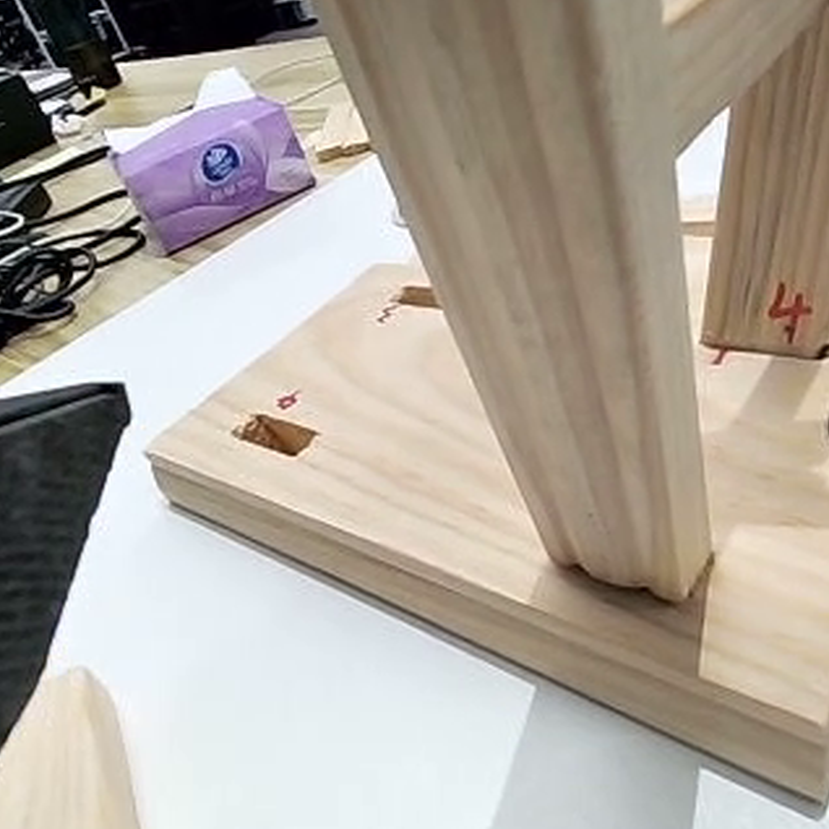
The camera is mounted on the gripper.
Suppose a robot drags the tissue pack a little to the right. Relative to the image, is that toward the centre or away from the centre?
toward the centre
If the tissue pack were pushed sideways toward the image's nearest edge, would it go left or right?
left
